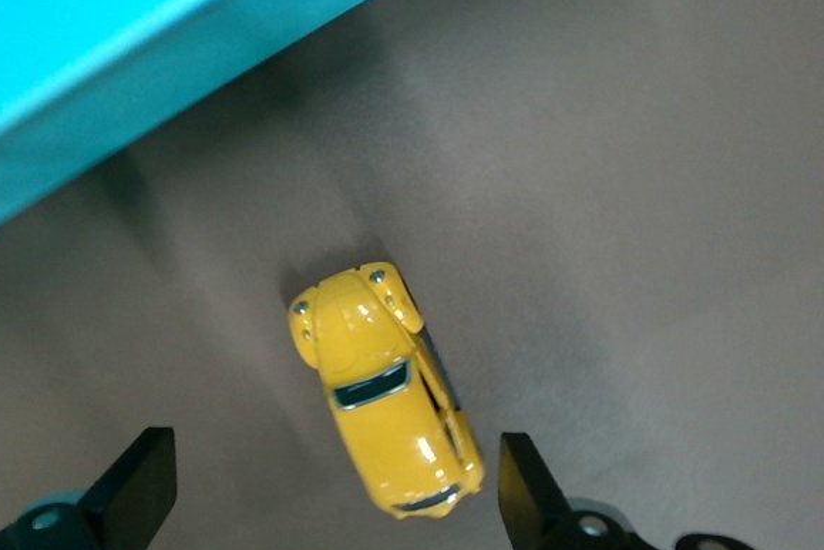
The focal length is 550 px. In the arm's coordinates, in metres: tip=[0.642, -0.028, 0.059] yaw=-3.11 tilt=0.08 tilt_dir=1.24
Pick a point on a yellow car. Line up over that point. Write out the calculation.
Yellow car: at (387, 391)
Spot straight below the gripper: (346, 414)
Gap right in the picture: about 0.014 m
Gap up in the picture: about 0.009 m
Picture right, in the arm's axes = (cos(yaw), sin(yaw)) = (cos(-3.11), sin(-3.11)) = (-1.000, -0.032)
Picture up, in the arm's axes = (-sin(yaw), cos(yaw)) = (0.032, -1.000)
Move = gap right * picture right + gap up * picture up = 0.014 * (-1.000, -0.032) + 0.009 * (0.032, -1.000) = (-0.014, -0.009) m
Target = tip + move = (0.642, -0.028) + (-0.014, -0.009) = (0.628, -0.037) m
Distance to move = sqrt((-0.014)^2 + (-0.009)^2) = 0.017 m
Already lined up (within 0.02 m)? 0.017 < 0.02, so yes
